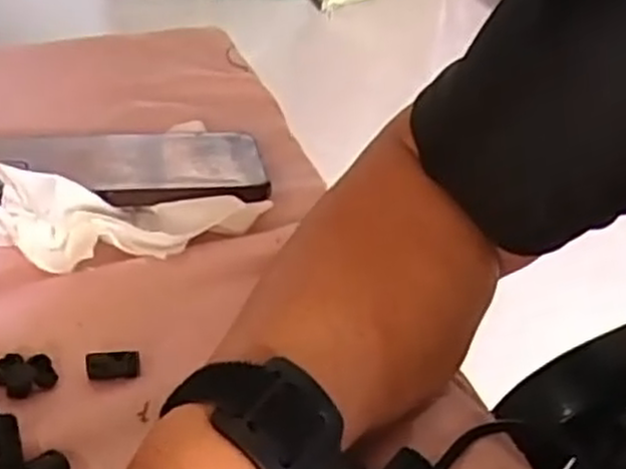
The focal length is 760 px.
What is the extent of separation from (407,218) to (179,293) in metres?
0.11

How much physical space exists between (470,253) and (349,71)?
148.5cm

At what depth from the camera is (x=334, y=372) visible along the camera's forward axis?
0.891 ft

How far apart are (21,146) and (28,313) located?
0.12 meters

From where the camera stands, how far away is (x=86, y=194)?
0.36 metres

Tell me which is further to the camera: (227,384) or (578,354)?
(578,354)

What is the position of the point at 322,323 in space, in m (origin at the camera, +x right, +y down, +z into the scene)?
(0.003, 0.033, 0.277)

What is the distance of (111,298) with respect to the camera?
341 millimetres

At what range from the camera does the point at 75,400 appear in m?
0.30

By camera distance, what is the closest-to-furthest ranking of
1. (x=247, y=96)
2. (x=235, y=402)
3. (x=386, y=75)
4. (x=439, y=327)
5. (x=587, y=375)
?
1. (x=235, y=402)
2. (x=439, y=327)
3. (x=587, y=375)
4. (x=247, y=96)
5. (x=386, y=75)

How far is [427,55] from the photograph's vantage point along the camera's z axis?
6.183 feet

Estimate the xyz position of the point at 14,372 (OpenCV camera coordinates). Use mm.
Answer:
(-122, 56, 301)

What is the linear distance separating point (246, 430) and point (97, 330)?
0.414 feet

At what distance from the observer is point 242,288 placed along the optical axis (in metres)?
0.36

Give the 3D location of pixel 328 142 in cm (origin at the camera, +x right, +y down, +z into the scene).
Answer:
(3.2, -20.0, 172.4)

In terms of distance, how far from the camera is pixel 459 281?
0.31 meters

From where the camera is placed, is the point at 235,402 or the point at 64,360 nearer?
the point at 235,402

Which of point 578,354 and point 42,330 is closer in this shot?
point 42,330

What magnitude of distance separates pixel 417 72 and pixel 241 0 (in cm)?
45.1

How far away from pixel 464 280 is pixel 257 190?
0.397 ft

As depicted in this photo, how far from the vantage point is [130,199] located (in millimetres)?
377

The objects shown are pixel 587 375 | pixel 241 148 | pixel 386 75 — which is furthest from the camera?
pixel 386 75

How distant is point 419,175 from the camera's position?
328 millimetres
